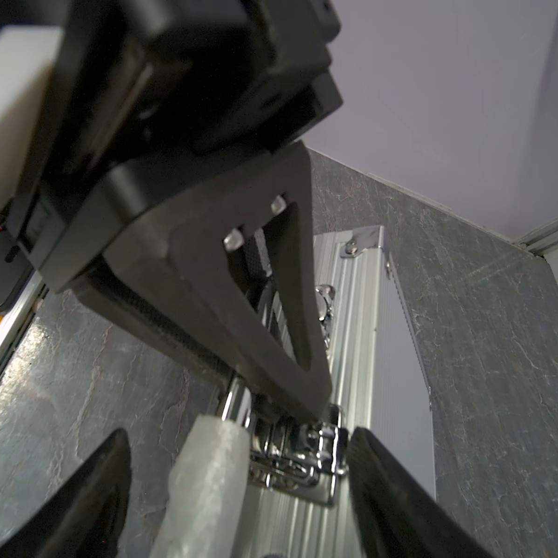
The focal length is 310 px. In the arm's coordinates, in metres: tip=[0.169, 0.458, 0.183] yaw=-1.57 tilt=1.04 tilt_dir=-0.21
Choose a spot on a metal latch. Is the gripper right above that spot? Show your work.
Metal latch: pixel (301, 448)
Spot straight below the gripper: (238, 449)
Offset right in the image ≈ 0.021 m
Offset up in the image ≈ 0.001 m
Image right, in the arm's axes = (cos(yaw), sin(yaw)) = (cos(-1.57), sin(-1.57)) = (0.001, -1.000)
Image up, in the arm's axes = (-sin(yaw), cos(yaw)) = (1.000, 0.001)
Move = offset right · image right + offset up · image up = 0.021 · (0.001, -1.000) + 0.001 · (1.000, 0.001) = (0.001, -0.021) m
Target = tip + move = (0.169, 0.458) + (0.001, -0.021) = (0.170, 0.437) m
Distance to move = √(0.001² + (-0.021)²) = 0.021 m
Lined up (within 0.02 m)? 0.021 ≥ 0.02, so no
